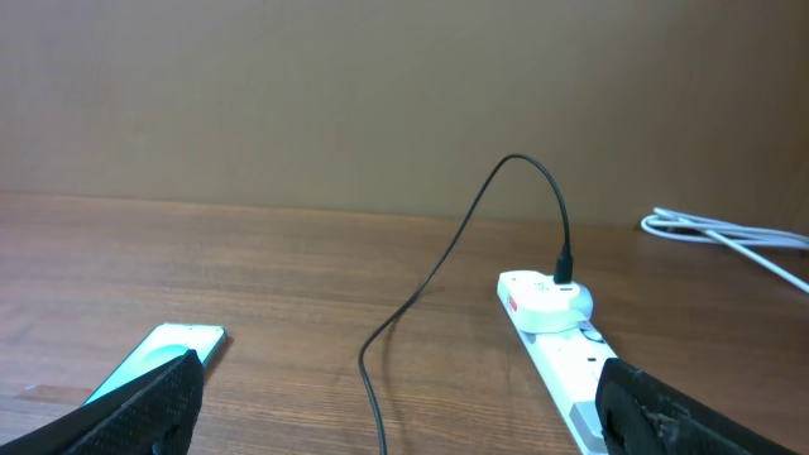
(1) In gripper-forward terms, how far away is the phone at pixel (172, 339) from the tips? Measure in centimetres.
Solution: 21.5 centimetres
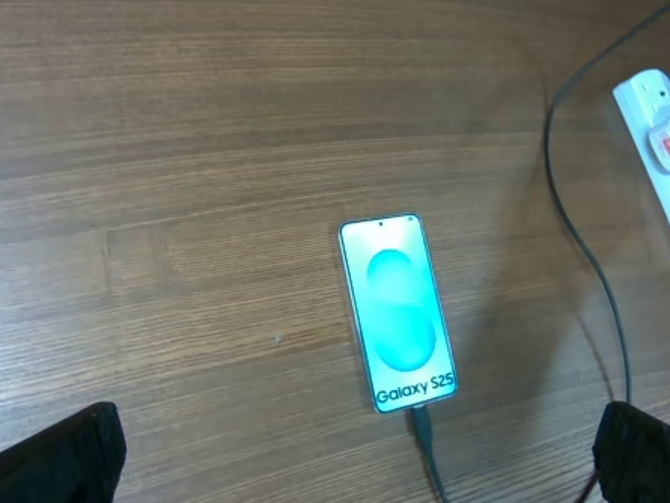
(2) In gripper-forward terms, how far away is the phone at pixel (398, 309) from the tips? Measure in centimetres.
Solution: 25.1 centimetres
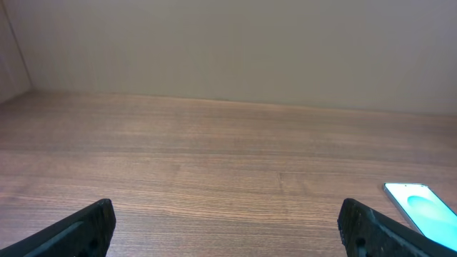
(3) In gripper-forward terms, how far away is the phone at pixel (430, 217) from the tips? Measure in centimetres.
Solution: 15.5 centimetres
